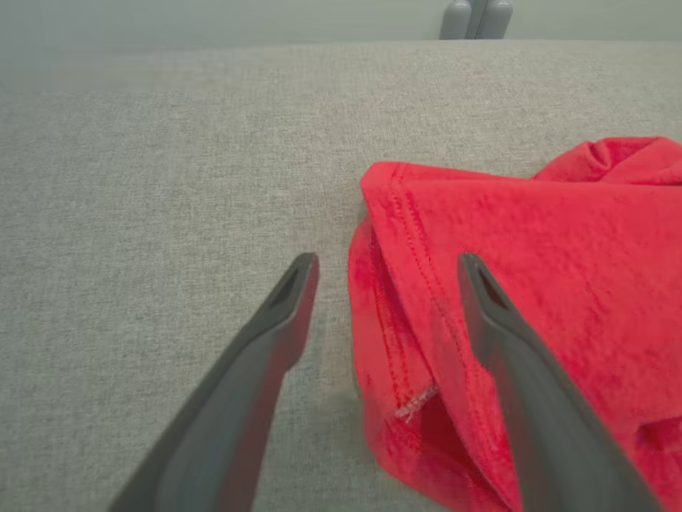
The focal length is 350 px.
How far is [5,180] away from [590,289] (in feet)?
0.953

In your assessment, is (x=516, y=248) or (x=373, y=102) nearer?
(x=516, y=248)

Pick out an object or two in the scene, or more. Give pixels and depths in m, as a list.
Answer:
- red hem [405, 299]: 0.132 m

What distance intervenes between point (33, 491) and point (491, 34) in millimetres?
684

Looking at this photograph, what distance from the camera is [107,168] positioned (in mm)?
197

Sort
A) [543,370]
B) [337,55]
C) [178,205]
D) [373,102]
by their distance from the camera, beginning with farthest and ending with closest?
[337,55] > [373,102] > [178,205] > [543,370]

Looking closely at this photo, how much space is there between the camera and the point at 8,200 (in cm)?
19.2

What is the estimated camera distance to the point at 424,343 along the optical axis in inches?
4.97

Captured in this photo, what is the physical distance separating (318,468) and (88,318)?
0.119 metres

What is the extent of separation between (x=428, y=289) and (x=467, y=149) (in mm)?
110

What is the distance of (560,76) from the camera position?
0.236 meters

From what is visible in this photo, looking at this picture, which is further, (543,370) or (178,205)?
(178,205)

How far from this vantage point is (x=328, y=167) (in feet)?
0.635

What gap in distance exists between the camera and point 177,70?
24.1 centimetres

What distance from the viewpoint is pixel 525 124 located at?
0.683 ft

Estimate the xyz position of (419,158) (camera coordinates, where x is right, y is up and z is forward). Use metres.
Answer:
(0.045, 0.056, 0.195)

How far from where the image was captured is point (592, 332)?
0.115m

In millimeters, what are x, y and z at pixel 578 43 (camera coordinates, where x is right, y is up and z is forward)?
(205, 185, 271)
